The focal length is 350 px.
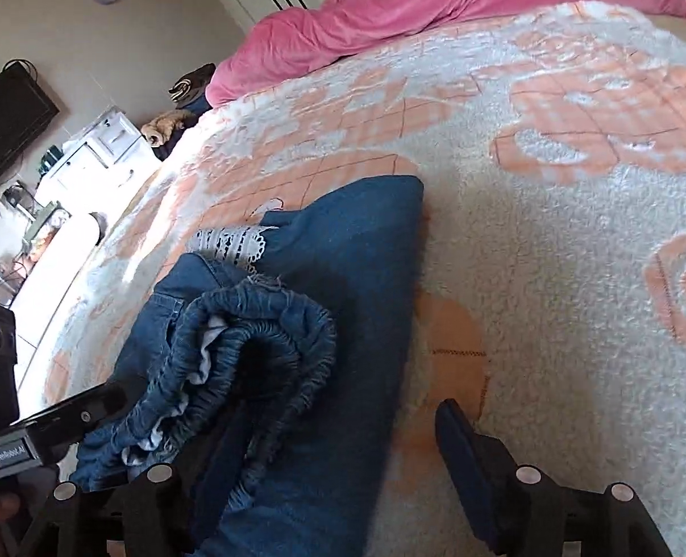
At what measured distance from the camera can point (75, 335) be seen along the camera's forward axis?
1.289ft

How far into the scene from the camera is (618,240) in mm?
117

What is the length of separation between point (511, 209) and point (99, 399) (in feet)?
0.752

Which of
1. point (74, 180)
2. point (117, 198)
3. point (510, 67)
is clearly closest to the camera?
point (510, 67)

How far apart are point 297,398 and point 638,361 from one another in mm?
124

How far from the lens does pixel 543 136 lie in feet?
0.611

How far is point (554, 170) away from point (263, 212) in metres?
0.232

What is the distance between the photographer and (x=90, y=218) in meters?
1.209

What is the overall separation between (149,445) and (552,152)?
0.257 m

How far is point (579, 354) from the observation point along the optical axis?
10.0 centimetres

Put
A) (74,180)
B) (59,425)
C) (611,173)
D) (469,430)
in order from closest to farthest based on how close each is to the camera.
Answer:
(469,430) → (59,425) → (611,173) → (74,180)

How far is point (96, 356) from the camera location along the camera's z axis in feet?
1.007

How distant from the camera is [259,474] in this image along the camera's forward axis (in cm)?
10.8

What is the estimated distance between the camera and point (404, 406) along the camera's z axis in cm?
12.3

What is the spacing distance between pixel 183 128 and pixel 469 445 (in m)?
2.004

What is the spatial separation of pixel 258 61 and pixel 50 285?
114.1 centimetres

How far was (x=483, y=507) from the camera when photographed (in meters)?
0.064

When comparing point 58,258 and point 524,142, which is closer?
point 524,142

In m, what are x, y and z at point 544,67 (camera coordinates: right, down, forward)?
(0.192, -0.211, 0.249)

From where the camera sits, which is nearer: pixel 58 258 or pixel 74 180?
pixel 58 258

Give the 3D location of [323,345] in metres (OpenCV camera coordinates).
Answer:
(-0.007, 0.024, 0.122)

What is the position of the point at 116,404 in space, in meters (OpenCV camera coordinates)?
(-0.114, 0.059, 0.138)

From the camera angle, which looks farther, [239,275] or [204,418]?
[239,275]
